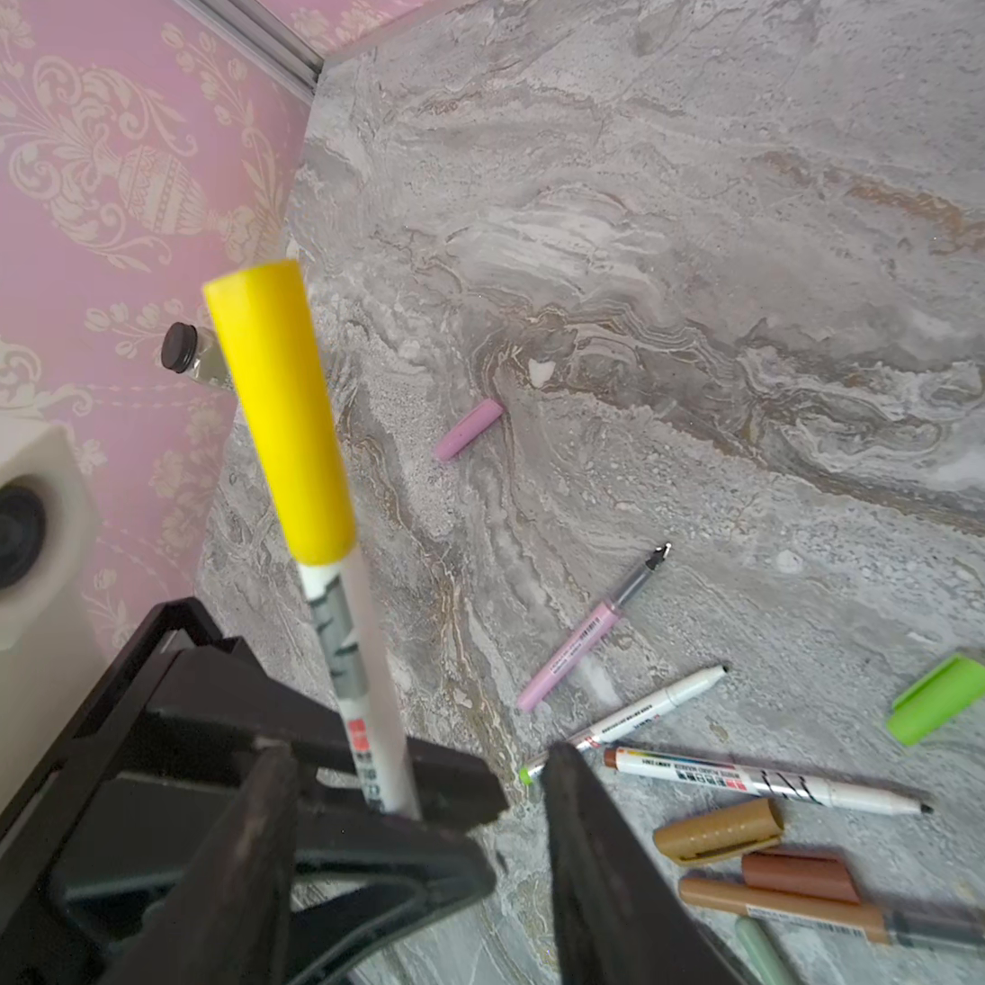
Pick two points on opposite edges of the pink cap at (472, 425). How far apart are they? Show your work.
Real size ≈ 6.0 cm
Edge pixels: (435, 459), (498, 402)
Apparent size = √((498 − 435)² + (459 − 402)²) = 85 px
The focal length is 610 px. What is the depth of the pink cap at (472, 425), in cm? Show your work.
Depth = focal length × real size ÷ apparent size = 610 × 6.0 ÷ 85 = 43.1 cm
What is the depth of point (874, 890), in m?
0.242
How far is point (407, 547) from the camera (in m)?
0.450
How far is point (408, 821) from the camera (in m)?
0.116
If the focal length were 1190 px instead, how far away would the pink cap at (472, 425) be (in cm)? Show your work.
Depth = focal length × real size ÷ apparent size = 1190 × 6.0 ÷ 85 = 84.0 cm
